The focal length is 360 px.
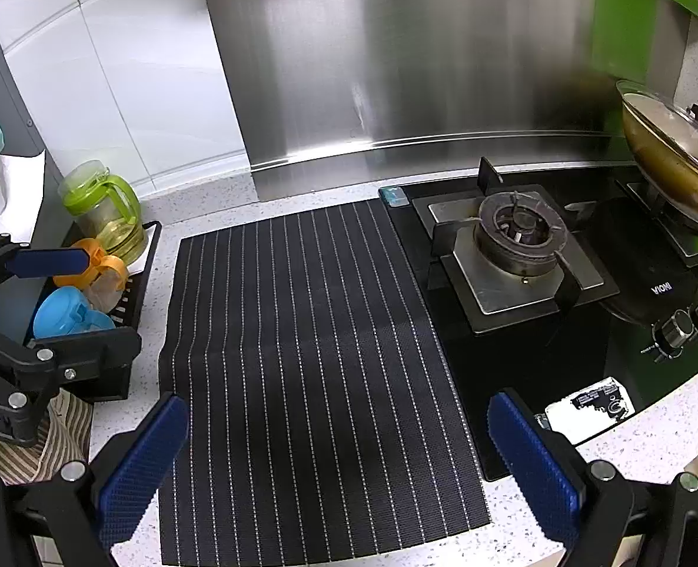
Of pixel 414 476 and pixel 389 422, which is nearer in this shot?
pixel 414 476

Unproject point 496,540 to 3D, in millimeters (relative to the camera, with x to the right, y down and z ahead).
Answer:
(130, 220, 234)

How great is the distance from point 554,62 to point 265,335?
58.9 centimetres

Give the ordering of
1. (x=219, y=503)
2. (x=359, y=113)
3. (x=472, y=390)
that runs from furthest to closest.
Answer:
(x=359, y=113), (x=472, y=390), (x=219, y=503)

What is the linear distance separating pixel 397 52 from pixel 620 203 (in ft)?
1.455

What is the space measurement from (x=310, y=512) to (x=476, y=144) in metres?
0.549

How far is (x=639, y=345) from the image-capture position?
0.324 meters

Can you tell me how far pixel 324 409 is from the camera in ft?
1.080

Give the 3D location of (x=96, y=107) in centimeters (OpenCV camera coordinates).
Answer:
(-34.1, -24.4, 36.1)

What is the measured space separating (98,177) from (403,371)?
44.6 centimetres

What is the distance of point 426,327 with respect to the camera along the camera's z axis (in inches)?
14.86

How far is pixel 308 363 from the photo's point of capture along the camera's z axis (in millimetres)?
361

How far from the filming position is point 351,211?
50.7 cm

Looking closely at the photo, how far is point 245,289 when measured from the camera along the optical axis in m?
0.430

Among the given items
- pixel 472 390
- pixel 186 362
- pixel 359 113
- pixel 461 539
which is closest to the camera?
pixel 461 539

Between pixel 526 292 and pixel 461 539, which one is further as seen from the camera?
pixel 526 292

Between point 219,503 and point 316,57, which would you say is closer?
point 219,503

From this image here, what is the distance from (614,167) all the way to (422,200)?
454mm

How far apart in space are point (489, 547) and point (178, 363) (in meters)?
0.368

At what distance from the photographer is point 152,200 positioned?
489 mm

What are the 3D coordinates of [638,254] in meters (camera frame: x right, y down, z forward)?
(0.432, -0.046, 0.409)

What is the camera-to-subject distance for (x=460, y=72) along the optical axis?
0.438 metres

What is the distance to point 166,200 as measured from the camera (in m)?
0.496
